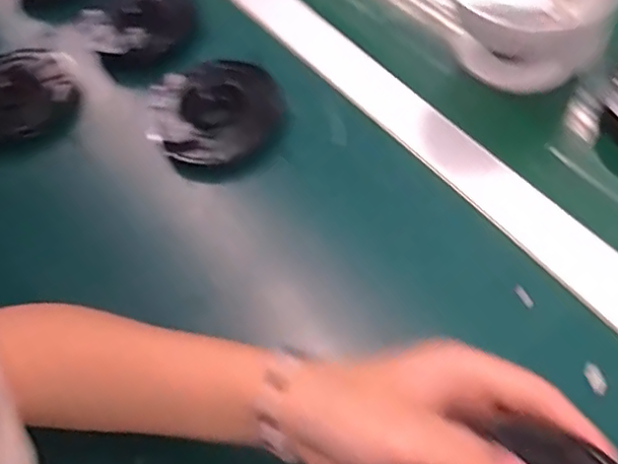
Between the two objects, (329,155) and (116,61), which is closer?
(329,155)

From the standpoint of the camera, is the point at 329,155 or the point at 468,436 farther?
the point at 329,155

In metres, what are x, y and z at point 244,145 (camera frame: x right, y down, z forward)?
(-0.049, -0.065, 0.459)

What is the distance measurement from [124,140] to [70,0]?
0.627 ft

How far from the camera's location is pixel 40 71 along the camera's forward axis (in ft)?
1.692

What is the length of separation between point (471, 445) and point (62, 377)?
8.16 inches

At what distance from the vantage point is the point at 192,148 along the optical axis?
0.456 metres

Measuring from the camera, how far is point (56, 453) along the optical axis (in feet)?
1.115

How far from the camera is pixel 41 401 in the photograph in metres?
0.320

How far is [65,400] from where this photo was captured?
31.9 cm

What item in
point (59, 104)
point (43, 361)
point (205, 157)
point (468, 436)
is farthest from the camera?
point (59, 104)

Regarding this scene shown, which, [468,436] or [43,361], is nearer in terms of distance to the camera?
[468,436]

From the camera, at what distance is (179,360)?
0.949ft

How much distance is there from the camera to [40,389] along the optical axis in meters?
0.317

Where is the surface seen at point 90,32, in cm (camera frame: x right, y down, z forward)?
(-18.7, -17.1, 52.4)

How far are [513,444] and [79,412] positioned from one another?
0.218m

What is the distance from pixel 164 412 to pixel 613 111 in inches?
14.17

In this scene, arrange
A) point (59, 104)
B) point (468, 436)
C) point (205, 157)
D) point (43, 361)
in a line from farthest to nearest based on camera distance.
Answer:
point (59, 104)
point (205, 157)
point (43, 361)
point (468, 436)

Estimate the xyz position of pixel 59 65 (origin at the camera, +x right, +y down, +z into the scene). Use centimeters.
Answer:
(-21.3, -14.2, 52.1)

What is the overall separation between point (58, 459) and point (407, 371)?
217mm

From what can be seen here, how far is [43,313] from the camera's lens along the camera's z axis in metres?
0.324

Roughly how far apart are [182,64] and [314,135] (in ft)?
0.442

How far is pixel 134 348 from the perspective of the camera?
0.302 metres
